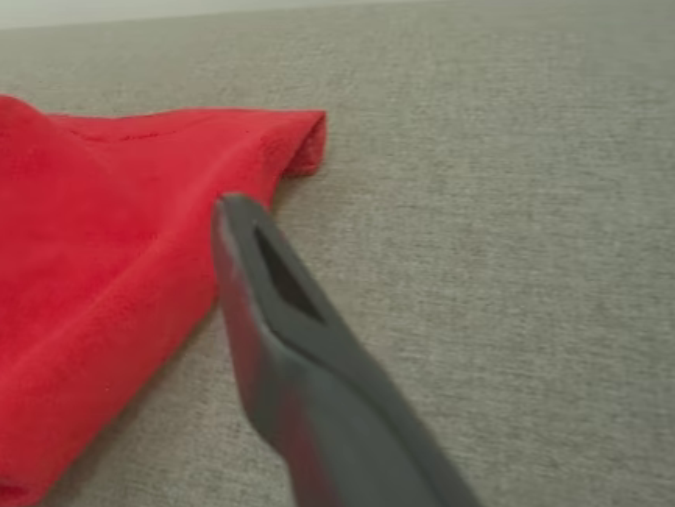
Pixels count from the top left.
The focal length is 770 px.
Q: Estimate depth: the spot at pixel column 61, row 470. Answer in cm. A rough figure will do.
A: 17 cm.
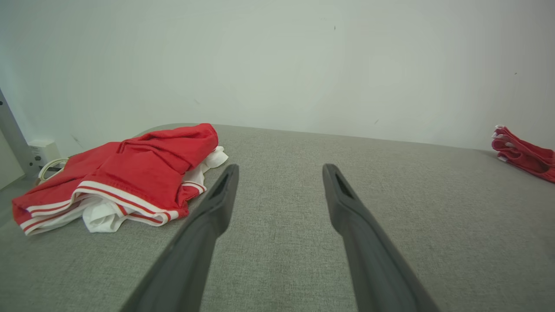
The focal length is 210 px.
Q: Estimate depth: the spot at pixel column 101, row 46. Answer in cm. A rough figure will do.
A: 56 cm.
